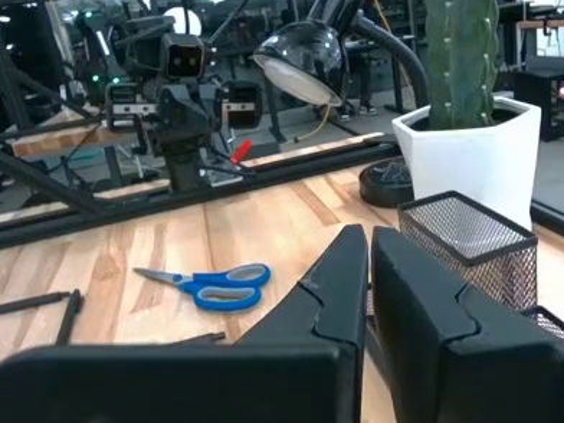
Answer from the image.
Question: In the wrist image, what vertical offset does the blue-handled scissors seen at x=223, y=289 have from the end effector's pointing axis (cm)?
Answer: down 22.1 cm

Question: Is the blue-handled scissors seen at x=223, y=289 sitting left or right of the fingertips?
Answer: left

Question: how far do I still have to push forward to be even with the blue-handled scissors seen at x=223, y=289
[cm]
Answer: 29.8 cm

